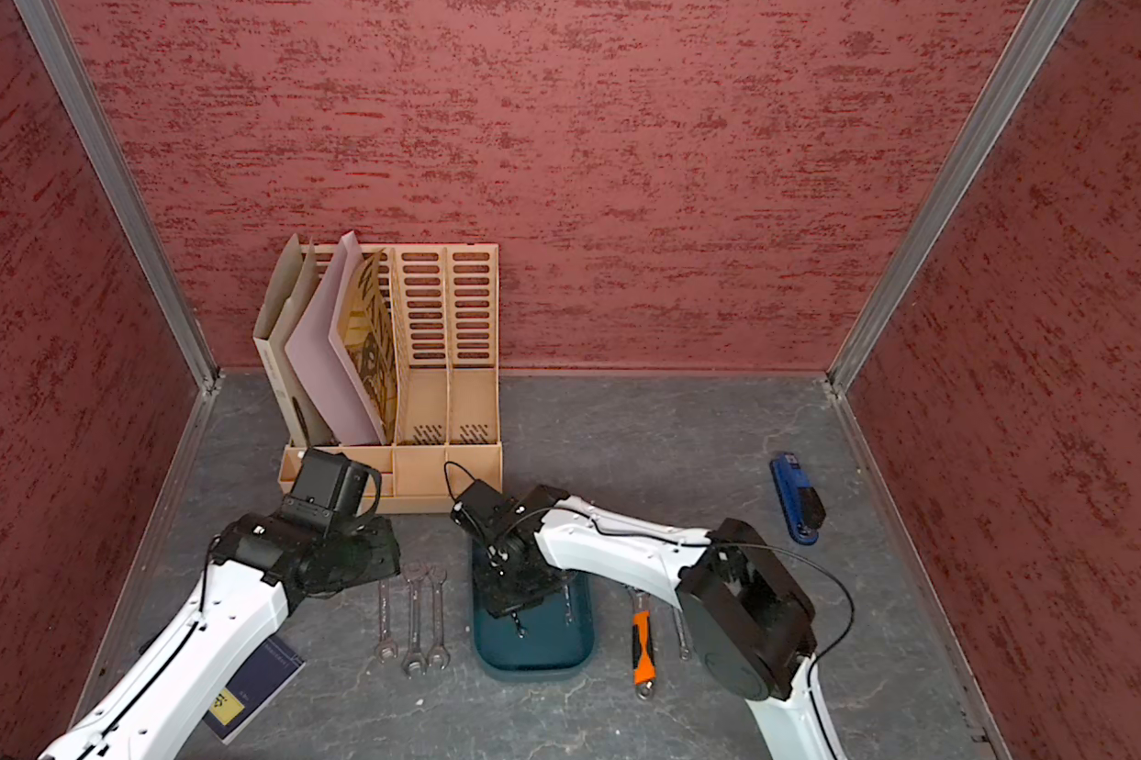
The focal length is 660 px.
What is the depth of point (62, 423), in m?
0.86
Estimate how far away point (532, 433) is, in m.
1.15
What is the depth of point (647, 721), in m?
0.85
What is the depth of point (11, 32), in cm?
77.4
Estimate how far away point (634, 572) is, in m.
0.60
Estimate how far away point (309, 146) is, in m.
0.93
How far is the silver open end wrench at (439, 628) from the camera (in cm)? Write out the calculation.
Edge pixels: (439, 587), (439, 669)
True span ≈ 11.2 cm
Span in pixels = 669 − 587 = 82 px
Depth = focal length × true span ÷ span in pixels = 660 × 11.2 ÷ 82 = 90.1 cm
